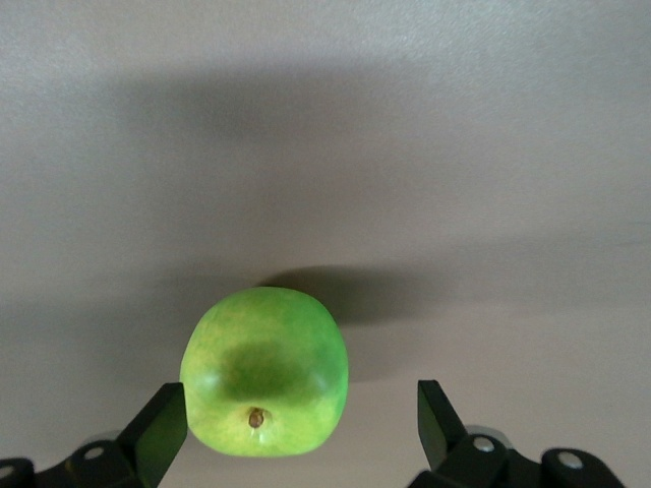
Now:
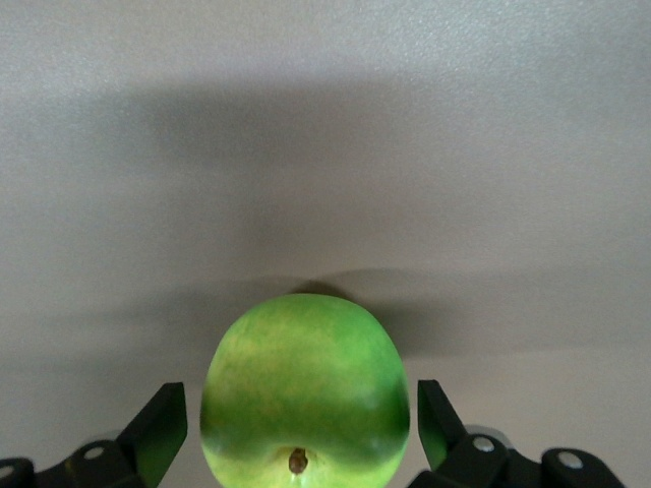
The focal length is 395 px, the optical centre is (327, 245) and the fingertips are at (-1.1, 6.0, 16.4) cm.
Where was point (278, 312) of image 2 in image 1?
[240, 303]
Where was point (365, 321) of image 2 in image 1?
[311, 309]
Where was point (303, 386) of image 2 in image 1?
[256, 359]
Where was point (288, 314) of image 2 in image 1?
[248, 304]
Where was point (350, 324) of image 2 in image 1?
[297, 312]
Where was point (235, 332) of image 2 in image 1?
[206, 319]
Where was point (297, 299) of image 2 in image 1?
[257, 292]
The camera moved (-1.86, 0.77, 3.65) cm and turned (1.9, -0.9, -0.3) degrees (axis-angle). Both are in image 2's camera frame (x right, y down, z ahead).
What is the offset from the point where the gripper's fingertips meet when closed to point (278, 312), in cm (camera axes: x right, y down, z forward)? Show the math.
Match in image 1: (240, 303)
Lens distortion: small
Without the rotation = (240, 303) rotated by (-1.9, 0.9, 0.3) degrees = (246, 316)
Parallax in x = 246 − 278 = -32 px
Pixels from centre = 246 − 327 = -81 px
Depth = (focal length × move right − pixels from centre × move ahead) / parallax = (395 × (-1.86) − (-81) × 3.65) / (-32) = (-734.7 − (-295.65)) / (-32) = -439.05 / (-32) = 13.7 cm
Right of the camera = (x − centre x) × depth / focal length = (278 − 327) × 13.7 / 395 = -1.7 cm
Down from the camera = (y − centre y) × depth / focal length = (312 − 245) × 13.7 / 395 = 2.3 cm
Offset = (right, down, depth) − fingertips = (-1.7, 2.3, 13.7) − (-1.1, 6.0, 16.4) = (-0.6, -3.7, -2.7) cm
Between the fingers? no
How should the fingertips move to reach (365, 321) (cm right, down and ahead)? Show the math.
Match in image 1: (311, 309)
Lens distortion: small
Without the rotation = (311, 309) rotated by (-1.9, 0.9, 0.3) degrees = (317, 322)
Parallax in x = 317 − 365 = -48 px
Pixels from centre = 317 − 327 = -10 px
Depth = (focal length × move right − pixels from centre × move ahead) / parallax = (395 × (-1.86) − (-10) × 3.65) / (-48) = (-734.7 − (-36.5)) / (-48) = -698.2 / (-48) = 14.5 cm
Right of the camera = (x − centre x) × depth / focal length = (365 − 327) × 14.5 / 395 = 1.4 cm
Down from the camera = (y − centre y) × depth / focal length = (321 − 245) × 14.5 / 395 = 2.8 cm
Offset = (right, down, depth) − fingertips = (1.4, 2.8, 14.5) − (-1.1, 6.0, 16.4) = (2.5, -3.2, -1.9) cm
Between the fingers? no
